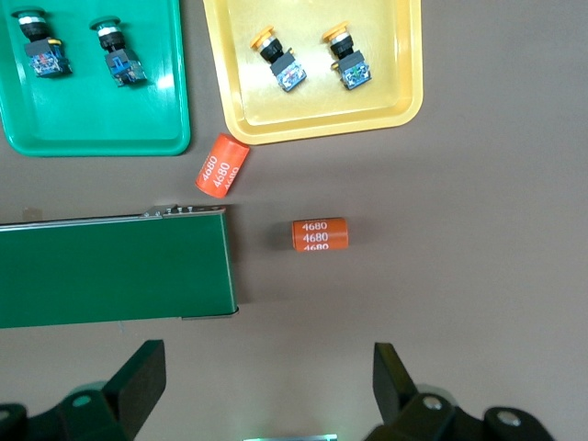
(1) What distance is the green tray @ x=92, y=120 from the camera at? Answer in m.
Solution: 0.500 m
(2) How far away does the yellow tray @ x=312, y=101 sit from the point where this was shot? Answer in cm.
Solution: 49.6 cm
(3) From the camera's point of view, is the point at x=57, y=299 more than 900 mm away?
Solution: no
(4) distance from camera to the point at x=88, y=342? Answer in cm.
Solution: 60.7 cm
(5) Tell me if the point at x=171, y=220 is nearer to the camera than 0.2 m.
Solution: no
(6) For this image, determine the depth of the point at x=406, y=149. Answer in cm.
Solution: 51.3 cm
